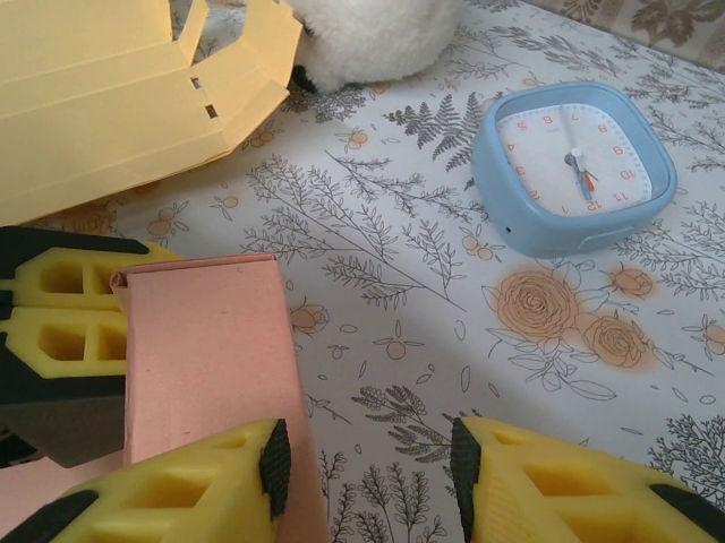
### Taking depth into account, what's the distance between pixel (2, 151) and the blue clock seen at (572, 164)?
It's about 0.341 metres.

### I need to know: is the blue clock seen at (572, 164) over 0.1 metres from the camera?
Yes.

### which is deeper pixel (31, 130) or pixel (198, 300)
Pixel (31, 130) is farther.

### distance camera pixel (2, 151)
I'd estimate 0.274 metres.

